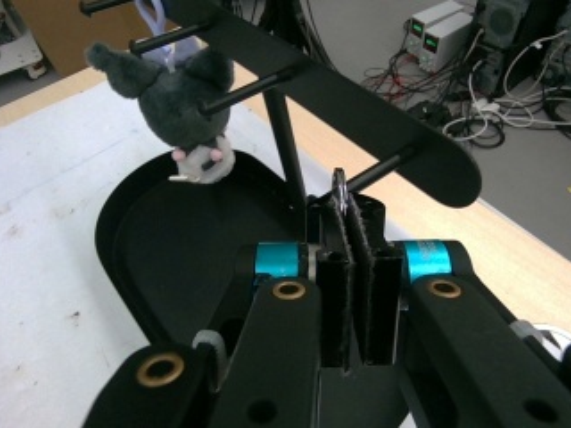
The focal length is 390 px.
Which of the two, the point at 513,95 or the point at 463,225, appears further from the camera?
the point at 513,95

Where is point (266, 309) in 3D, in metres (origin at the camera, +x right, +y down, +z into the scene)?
(-0.003, 0.016, 0.063)

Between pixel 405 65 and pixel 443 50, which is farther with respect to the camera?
pixel 405 65

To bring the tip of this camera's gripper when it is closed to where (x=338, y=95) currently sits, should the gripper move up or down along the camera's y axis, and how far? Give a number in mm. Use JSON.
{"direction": "up", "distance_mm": 52}

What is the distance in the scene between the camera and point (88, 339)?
299 millimetres

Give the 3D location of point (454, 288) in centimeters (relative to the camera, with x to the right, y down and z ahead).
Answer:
(2.9, 1.3, 6.6)

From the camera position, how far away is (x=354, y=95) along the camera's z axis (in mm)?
134

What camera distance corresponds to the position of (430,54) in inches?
56.62

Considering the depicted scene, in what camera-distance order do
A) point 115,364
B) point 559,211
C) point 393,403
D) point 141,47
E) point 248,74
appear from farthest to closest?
point 559,211 > point 248,74 > point 115,364 > point 393,403 > point 141,47

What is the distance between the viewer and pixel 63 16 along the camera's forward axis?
5.015 feet

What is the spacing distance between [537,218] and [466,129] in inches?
14.90

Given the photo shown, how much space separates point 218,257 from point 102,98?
29.4cm

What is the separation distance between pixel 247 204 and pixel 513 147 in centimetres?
117.4

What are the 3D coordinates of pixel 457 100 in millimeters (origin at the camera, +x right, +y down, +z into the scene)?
(619, -407, 1362)

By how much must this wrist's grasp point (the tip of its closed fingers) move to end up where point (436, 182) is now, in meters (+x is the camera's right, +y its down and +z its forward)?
(0.034, -0.018, 0.009)

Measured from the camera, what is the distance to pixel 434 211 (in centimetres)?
35.3

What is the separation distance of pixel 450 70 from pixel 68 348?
1.527 metres

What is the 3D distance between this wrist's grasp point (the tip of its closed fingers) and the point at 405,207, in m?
0.267

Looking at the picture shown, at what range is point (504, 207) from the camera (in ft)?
3.591

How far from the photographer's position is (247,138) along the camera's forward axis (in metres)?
0.417

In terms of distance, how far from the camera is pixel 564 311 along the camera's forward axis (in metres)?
0.285

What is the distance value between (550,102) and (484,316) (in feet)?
5.164

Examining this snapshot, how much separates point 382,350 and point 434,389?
0.045ft

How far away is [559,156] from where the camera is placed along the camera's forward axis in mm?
1177

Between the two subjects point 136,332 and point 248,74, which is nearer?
point 136,332

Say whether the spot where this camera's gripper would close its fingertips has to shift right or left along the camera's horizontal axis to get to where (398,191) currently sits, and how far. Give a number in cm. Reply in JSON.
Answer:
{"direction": "right", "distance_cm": 9.6}

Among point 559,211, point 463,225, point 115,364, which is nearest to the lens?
point 115,364
